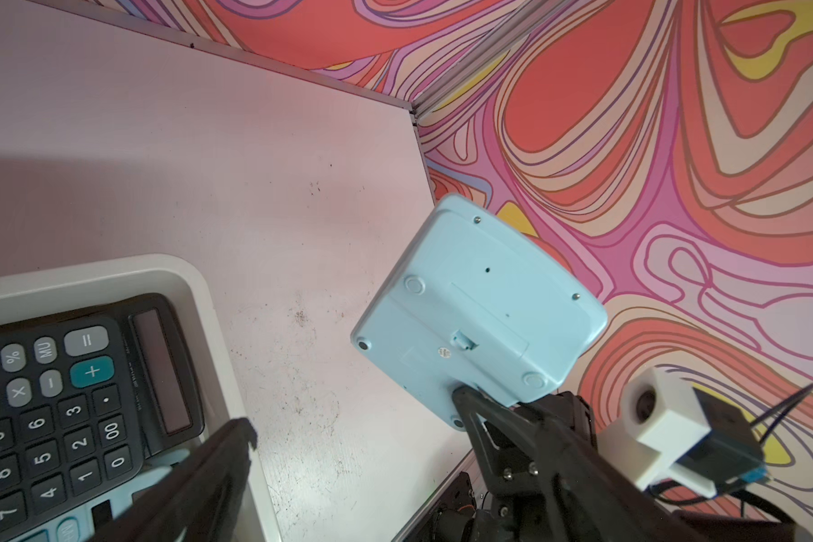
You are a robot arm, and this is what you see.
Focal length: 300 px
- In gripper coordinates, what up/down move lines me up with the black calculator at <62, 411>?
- 9.3cm down
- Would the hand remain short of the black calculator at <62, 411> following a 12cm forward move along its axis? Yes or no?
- no
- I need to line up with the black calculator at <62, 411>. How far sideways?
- 23.0cm to the left
